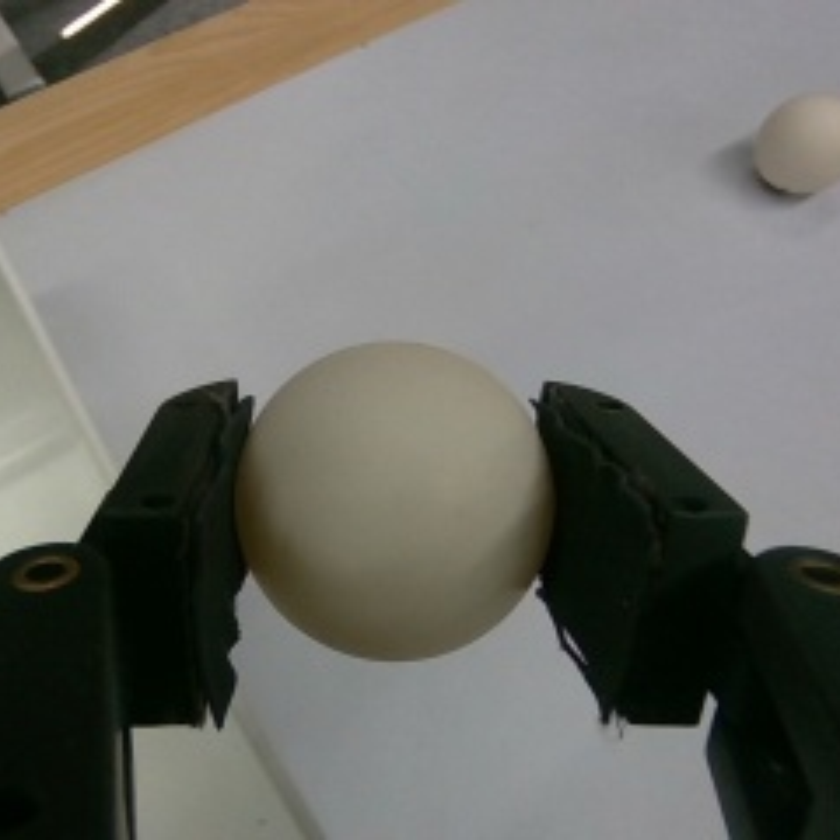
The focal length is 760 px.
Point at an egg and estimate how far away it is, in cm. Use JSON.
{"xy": [817, 131], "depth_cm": 30.2}
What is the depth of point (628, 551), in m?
0.076
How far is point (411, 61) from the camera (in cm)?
38.4
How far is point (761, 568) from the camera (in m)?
0.069
